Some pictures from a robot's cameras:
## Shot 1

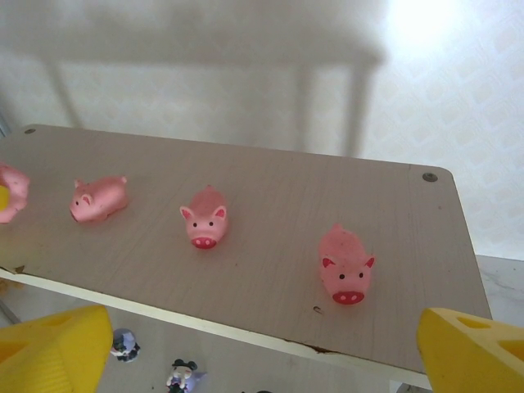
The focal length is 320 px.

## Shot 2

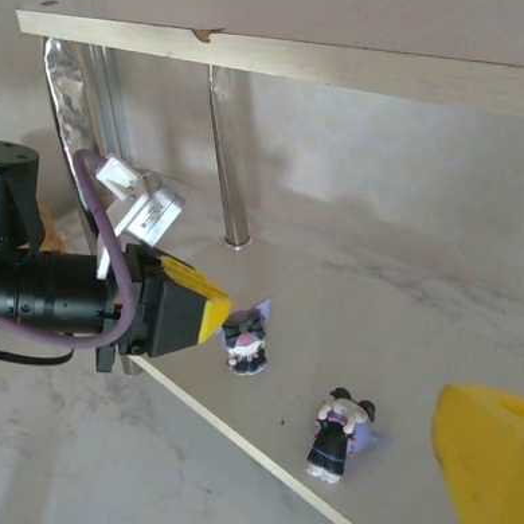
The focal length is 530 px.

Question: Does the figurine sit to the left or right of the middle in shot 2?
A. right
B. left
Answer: A. right

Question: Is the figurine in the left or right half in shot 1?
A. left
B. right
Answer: A. left

